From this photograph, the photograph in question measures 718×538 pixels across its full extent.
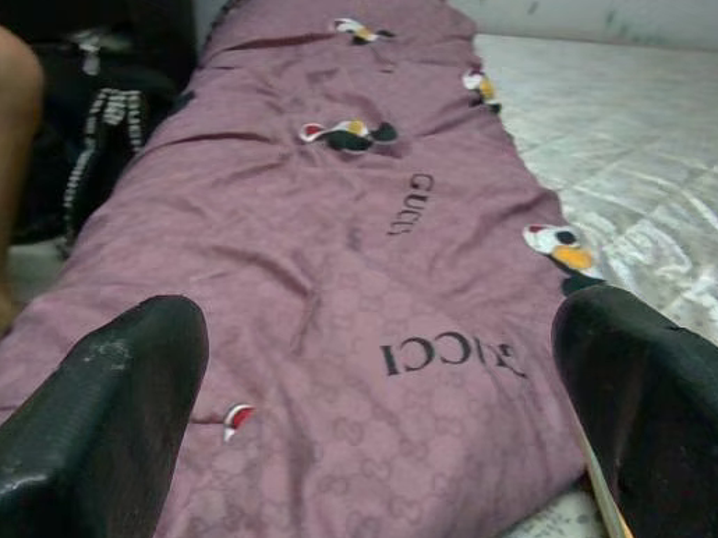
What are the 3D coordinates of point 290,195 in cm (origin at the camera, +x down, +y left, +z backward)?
(-7.4, 6.9, -57.9)

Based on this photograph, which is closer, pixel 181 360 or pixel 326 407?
pixel 181 360

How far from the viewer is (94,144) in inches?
40.68

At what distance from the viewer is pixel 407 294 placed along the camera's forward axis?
0.369 metres

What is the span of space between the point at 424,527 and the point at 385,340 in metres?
0.118

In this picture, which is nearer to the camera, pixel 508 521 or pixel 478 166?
pixel 508 521

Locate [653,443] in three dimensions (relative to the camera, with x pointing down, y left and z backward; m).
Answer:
(0.023, -0.038, -0.073)

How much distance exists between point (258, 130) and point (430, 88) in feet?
0.971

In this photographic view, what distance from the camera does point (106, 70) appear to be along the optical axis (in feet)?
3.488

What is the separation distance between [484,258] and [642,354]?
0.438 metres

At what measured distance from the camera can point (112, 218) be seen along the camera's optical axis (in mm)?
537

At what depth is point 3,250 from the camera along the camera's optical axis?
877 mm

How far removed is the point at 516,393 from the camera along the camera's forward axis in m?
0.324

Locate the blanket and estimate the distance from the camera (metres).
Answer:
[360,276], 0.384 metres

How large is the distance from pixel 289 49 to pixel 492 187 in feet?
1.810

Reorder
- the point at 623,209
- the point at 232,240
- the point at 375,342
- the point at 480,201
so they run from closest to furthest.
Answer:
the point at 375,342, the point at 232,240, the point at 480,201, the point at 623,209

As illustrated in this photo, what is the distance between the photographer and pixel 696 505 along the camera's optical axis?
6.5 centimetres

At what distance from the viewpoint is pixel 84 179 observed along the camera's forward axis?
3.415 ft
